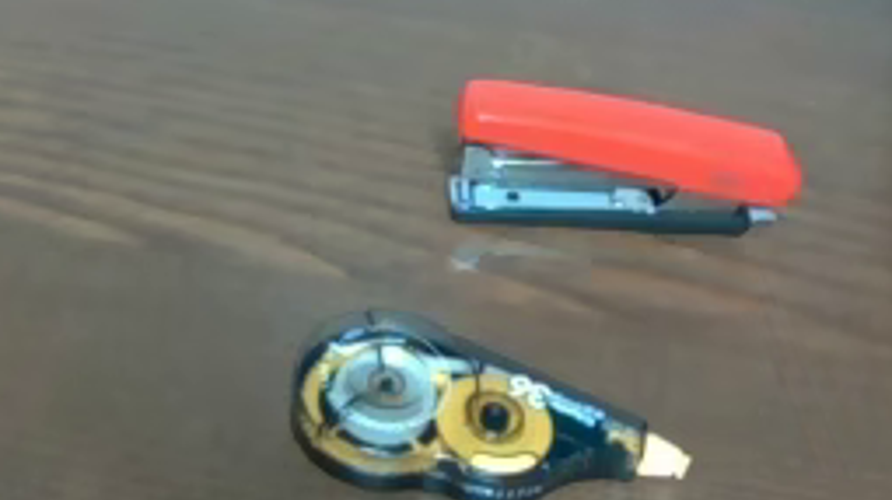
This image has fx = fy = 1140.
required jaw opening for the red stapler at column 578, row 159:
3.9 cm
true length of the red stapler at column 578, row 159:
9.8 cm
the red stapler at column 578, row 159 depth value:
33.4 cm
